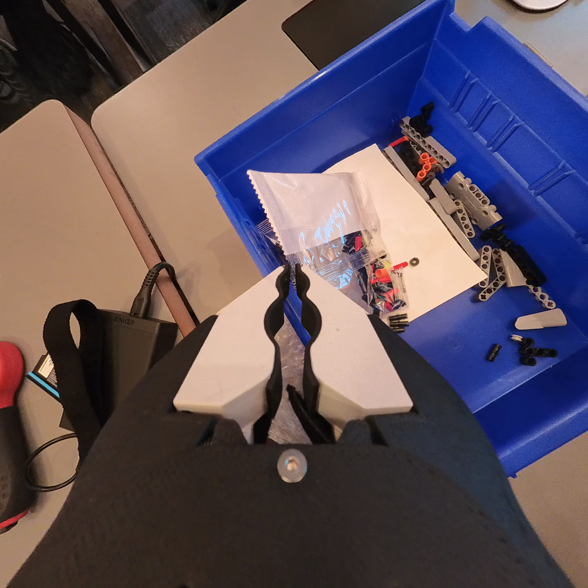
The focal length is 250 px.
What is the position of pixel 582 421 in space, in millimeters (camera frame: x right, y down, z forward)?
(188, 83, 161)

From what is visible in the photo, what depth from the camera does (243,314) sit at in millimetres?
96

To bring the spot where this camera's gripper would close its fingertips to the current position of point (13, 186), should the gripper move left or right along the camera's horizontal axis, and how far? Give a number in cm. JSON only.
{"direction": "left", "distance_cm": 32.3}

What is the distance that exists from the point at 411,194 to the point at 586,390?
198 millimetres

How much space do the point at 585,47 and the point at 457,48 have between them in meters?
0.203

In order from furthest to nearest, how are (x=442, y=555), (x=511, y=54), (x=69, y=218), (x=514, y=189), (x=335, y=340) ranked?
(x=69, y=218)
(x=514, y=189)
(x=511, y=54)
(x=335, y=340)
(x=442, y=555)

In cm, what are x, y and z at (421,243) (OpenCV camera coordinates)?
(12.0, -4.8, 23.2)

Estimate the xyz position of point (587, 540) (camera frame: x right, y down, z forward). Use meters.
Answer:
(0.226, 0.190, 0.190)

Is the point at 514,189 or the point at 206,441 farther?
the point at 514,189

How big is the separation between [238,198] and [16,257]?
0.854 feet

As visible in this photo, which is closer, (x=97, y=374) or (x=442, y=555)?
(x=442, y=555)

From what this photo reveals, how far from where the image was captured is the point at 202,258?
0.897 feet

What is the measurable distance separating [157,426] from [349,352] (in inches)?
2.21

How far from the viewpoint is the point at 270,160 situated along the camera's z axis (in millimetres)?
207

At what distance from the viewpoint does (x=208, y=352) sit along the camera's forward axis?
79 millimetres

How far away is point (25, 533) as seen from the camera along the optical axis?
0.714ft

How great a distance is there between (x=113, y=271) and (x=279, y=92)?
277 mm

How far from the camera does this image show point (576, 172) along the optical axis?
0.523 ft

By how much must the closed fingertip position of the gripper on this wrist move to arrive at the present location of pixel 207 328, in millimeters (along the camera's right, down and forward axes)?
(-31, 28, -63)

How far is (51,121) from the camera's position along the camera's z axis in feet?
0.951

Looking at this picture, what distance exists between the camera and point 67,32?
1185mm

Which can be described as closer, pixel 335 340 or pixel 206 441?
pixel 206 441

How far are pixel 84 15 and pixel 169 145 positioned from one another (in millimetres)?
2089

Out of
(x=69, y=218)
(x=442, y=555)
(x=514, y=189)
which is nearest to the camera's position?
(x=442, y=555)

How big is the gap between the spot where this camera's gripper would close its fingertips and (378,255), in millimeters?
111

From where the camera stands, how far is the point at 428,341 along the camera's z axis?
225 mm

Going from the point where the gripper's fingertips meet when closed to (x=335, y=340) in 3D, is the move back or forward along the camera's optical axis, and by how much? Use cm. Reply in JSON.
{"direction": "back", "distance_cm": 6.8}
